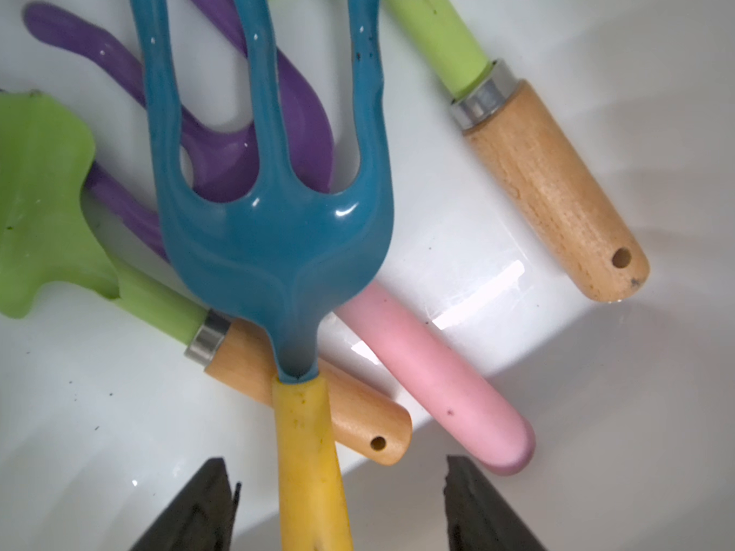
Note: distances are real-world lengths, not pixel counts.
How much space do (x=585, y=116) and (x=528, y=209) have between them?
33mm

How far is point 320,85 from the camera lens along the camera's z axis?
4.49 inches

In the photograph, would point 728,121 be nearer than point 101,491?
Yes

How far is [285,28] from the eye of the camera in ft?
0.35

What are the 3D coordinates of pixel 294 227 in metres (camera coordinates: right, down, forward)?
(-0.022, -0.014, 0.107)

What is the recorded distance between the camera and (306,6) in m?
0.11

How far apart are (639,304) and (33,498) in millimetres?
233

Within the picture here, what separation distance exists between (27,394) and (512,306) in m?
0.19

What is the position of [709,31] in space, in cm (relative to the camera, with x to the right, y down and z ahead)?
(7.8, -5.2, 8.9)

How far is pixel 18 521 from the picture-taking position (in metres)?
0.11

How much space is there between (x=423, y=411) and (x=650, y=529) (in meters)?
0.08

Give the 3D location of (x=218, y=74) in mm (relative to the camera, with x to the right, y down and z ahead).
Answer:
(-46, -58, 108)

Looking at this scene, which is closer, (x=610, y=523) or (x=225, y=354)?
(x=225, y=354)

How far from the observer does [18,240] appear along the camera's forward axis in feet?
0.34

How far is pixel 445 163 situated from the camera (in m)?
0.13

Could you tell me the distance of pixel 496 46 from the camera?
0.12 m

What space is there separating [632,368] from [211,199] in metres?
0.17

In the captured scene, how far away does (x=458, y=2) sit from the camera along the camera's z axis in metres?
0.11

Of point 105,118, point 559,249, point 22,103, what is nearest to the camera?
point 22,103

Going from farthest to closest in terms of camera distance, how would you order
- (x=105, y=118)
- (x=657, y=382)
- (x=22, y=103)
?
(x=657, y=382)
(x=105, y=118)
(x=22, y=103)

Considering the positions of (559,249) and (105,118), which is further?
(559,249)

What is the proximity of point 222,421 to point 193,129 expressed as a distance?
106 millimetres

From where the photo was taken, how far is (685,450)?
13.7 centimetres
